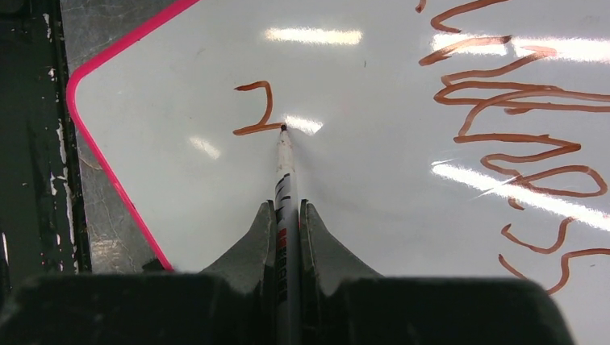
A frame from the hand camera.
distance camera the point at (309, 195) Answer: 19.7 centimetres
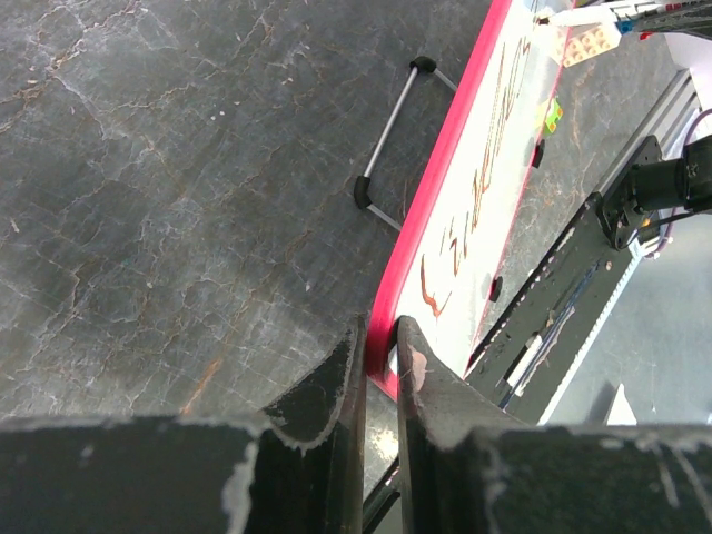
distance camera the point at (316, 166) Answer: 36.3 centimetres
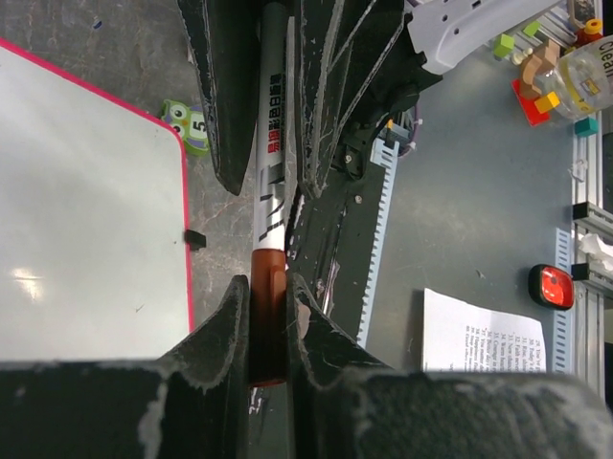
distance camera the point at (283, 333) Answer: 9.1 centimetres
